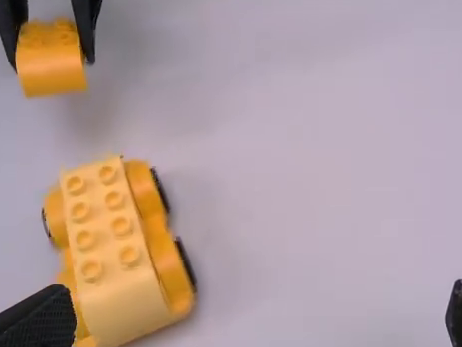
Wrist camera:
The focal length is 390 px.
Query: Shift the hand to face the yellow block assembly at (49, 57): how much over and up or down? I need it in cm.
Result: left by 11.0 cm / up by 3.4 cm
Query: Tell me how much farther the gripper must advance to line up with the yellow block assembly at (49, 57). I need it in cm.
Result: 13.5 cm
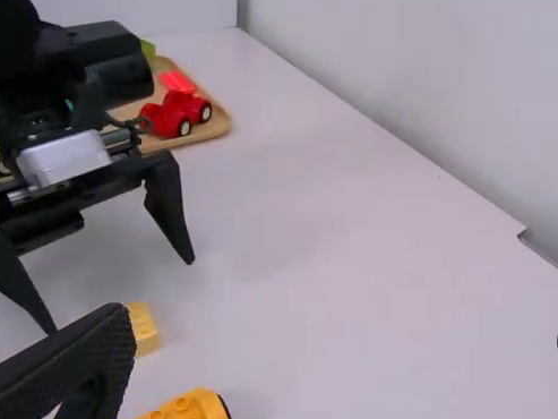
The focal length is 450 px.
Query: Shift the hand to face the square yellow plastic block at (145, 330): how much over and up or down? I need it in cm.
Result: left by 14.7 cm / down by 18.1 cm
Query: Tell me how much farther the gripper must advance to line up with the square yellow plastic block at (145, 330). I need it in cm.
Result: 16.8 cm
